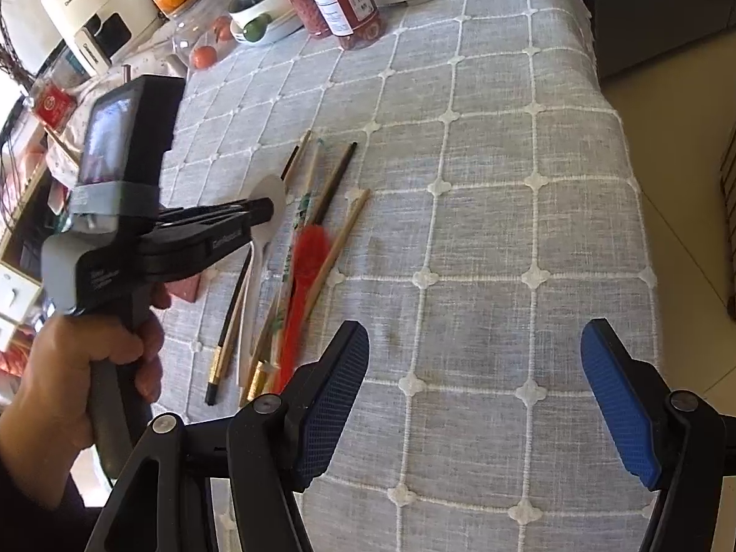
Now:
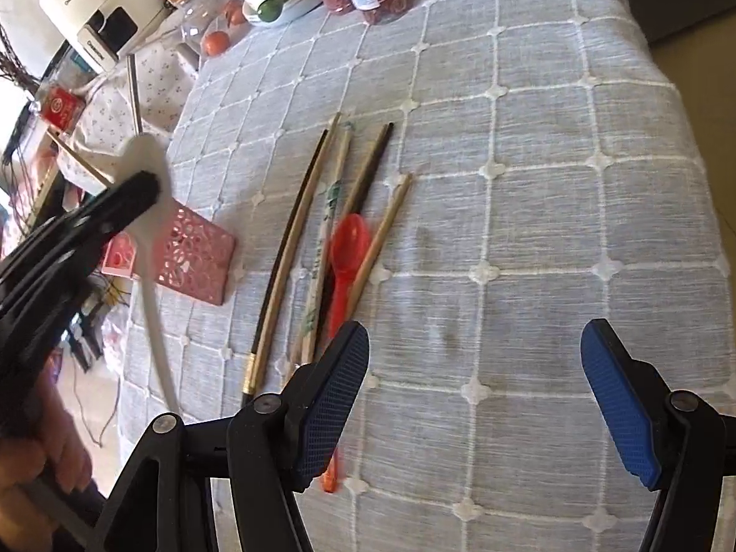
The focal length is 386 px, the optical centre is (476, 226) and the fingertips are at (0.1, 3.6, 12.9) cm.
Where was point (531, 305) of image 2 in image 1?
[465, 308]
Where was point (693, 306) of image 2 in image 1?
[615, 314]
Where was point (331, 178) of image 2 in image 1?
[299, 191]
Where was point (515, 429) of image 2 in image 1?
[447, 420]
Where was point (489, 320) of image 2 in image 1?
[427, 321]
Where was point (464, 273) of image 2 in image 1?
[408, 278]
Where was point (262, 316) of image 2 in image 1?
[229, 313]
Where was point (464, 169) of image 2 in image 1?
[415, 186]
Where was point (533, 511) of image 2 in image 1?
[462, 499]
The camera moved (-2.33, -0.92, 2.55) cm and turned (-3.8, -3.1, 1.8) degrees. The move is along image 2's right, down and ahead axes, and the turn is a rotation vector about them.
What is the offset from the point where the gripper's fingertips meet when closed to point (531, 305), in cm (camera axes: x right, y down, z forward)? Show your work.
In image 1: (465, 308)
Lens distortion: small
With the camera's turn undone = (465, 308) rotated by (3.8, 3.1, -1.8) degrees = (488, 282)
Shift in x = 488 - 531 = -43 px
Pixels from centre = 488 - 476 = 12 px
Depth = (focal length * move right - pixels from centre * move ahead) / shift = (386 * (-2.33) - 12 * 2.55) / (-43) = (-899.38 - 30.6) / (-43) = -929.98 / (-43) = 21.6 cm
Right of the camera = (x - centre x) * depth / focal length = (531 - 476) * 21.6 / 386 = 3.1 cm
Down from the camera = (y - centre y) * depth / focal length = (305 - 226) * 21.6 / 386 = 4.4 cm
Offset = (right, down, depth) - fingertips = (3.1, 4.4, 21.6) - (0.1, 3.6, 12.9) = (3.0, 0.8, 8.7) cm
Would closing now pinch that exact spot? no
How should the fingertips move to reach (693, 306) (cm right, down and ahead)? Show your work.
In image 1: (615, 314)
Lens distortion: too large to triangulate
Estimated depth ~ 18.2 cm
Right of the camera ~ 11.7 cm
Down from the camera ~ 4.3 cm
Offset = (right, down, depth) - fingertips = (11.7, 4.3, 18.2) - (0.1, 3.6, 12.9) = (11.6, 0.7, 5.3) cm
Would closing now pinch that exact spot? no
